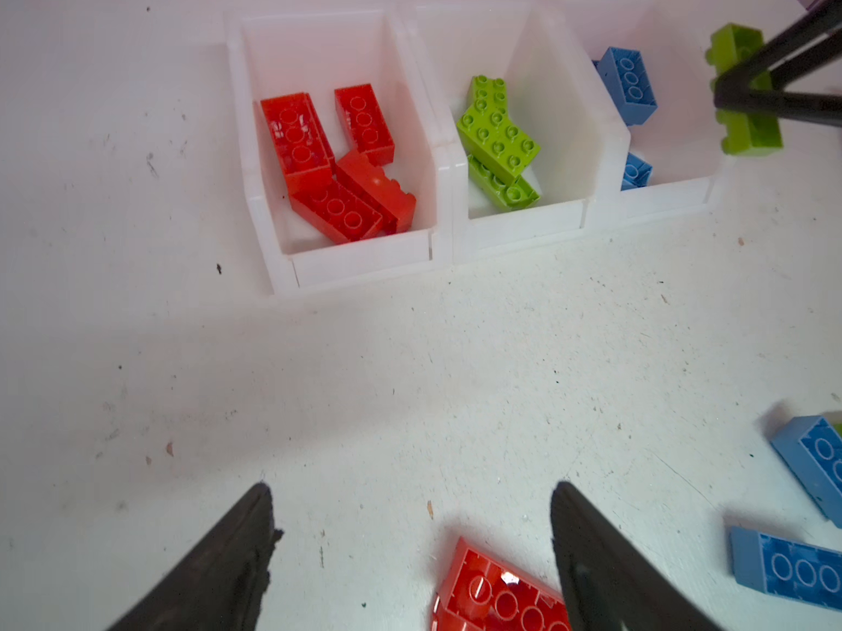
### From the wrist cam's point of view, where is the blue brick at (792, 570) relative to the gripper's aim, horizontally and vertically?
23.9 cm right, 15.8 cm down

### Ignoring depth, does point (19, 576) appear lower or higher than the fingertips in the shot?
lower

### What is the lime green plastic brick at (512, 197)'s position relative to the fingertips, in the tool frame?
8.8 cm right, 1.9 cm up, 24.8 cm forward

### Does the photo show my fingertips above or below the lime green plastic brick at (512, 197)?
below

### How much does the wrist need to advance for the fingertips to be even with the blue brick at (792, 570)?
~6.9 cm

